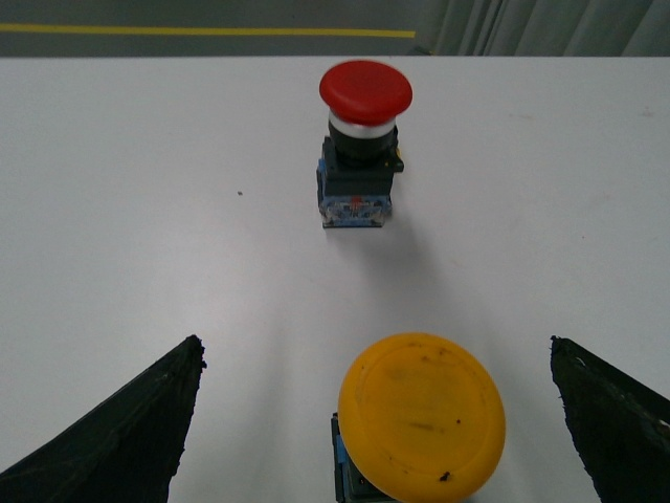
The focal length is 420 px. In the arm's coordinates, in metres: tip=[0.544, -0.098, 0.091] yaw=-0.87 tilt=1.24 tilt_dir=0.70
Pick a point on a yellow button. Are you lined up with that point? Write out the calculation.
Yellow button: pixel (422, 414)
Where the gripper would land if lowered straight down: (368, 350)
Offset right in the image ≈ 0.011 m
Offset up in the image ≈ -0.016 m
Image right, in the arm's axes = (cos(yaw), sin(yaw)) = (cos(-0.87), sin(-0.87)) = (0.645, -0.764)
Image up, in the arm's axes = (-sin(yaw), cos(yaw)) = (0.764, 0.645)
Move = offset right · image right + offset up · image up = 0.011 · (0.645, -0.764) + (-0.016) · (0.764, 0.645) = (-0.005, -0.019) m
Target = tip + move = (0.544, -0.098) + (-0.005, -0.019) = (0.539, -0.117) m
Distance to move = √((-0.005)² + (-0.019)²) = 0.01965 m
Lined up (within 0.02 m)? 0.01965 < 0.02, so yes
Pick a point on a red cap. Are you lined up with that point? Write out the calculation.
Red cap: pixel (366, 93)
Where the gripper would land if lowered straight down: (368, 350)
Offset right in the image ≈ 0.003 m
Offset up in the image ≈ 0.103 m
Image right, in the arm's axes = (cos(yaw), sin(yaw)) = (cos(-0.87), sin(-0.87)) = (0.645, -0.764)
Image up, in the arm's axes = (-sin(yaw), cos(yaw)) = (0.764, 0.645)
Move = offset right · image right + offset up · image up = 0.003 · (0.645, -0.764) + 0.103 · (0.764, 0.645) = (0.081, 0.064) m
Target = tip + move = (0.544, -0.098) + (0.081, 0.064) = (0.625, -0.034) m
Distance to move = √(0.081² + 0.064²) = 0.103 m
Lined up (within 0.02 m)? 0.103 ≥ 0.02, so no
